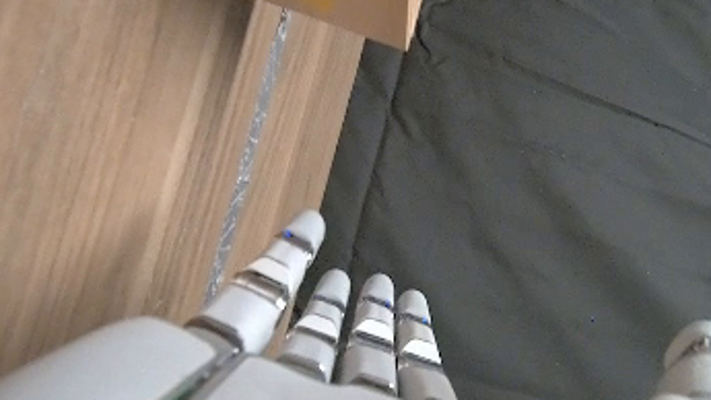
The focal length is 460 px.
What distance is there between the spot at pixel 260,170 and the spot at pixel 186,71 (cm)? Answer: roughly 12.1cm
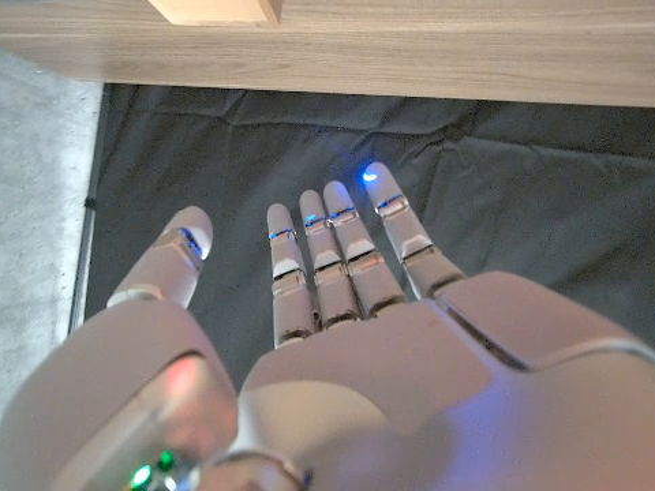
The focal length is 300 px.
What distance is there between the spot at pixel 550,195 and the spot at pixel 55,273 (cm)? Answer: roughly 107.1cm
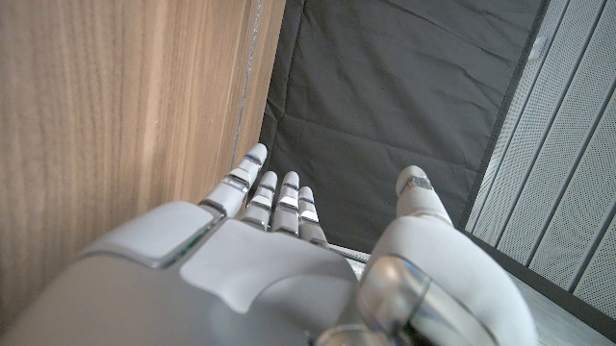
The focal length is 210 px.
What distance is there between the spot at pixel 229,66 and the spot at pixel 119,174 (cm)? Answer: roughly 21.7cm
